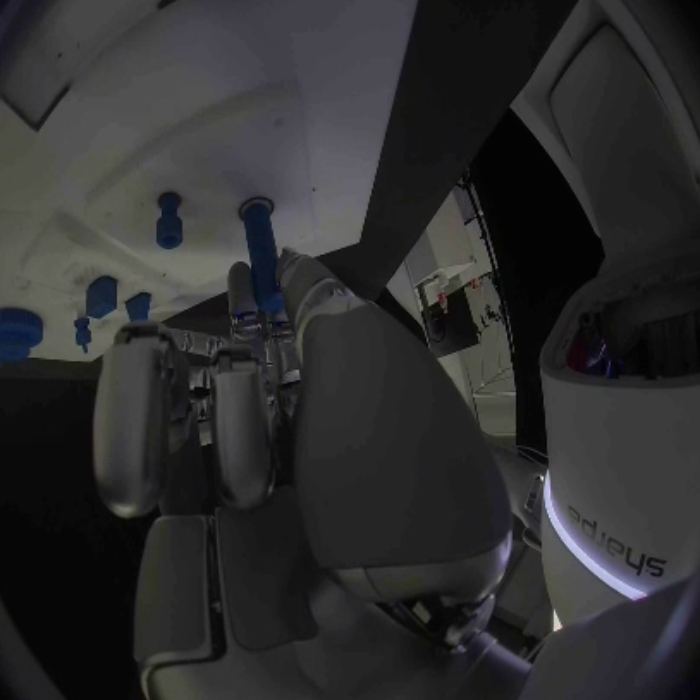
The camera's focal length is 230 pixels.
please estimate depth for the spot at pixel (437,325)
a: 3455 millimetres
b: 1756 millimetres
c: 892 millimetres
=> b: 1756 millimetres
please estimate depth for the spot at pixel (174,145)
a: 62 millimetres
b: 113 millimetres
=> a: 62 millimetres
please estimate depth for the spot at pixel (427,100)
a: 184 millimetres
b: 93 millimetres
c: 364 millimetres
=> b: 93 millimetres
